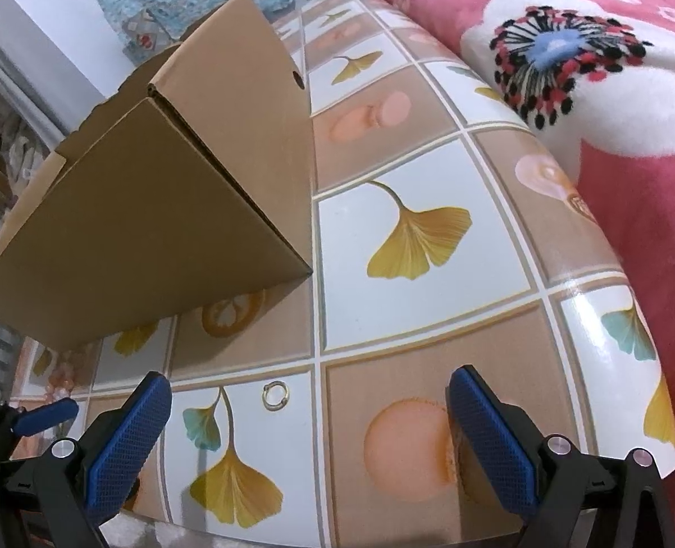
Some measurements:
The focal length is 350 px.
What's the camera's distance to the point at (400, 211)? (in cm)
About 16.1 centimetres from the camera.
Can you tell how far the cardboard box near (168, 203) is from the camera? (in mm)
Somewhere near 120 millimetres.
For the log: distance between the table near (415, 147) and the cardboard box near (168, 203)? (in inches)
Roughly 5.0 inches.
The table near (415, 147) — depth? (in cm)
It's 17.6 centimetres away.
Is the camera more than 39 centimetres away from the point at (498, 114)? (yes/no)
No
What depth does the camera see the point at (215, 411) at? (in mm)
150 millimetres from the camera.
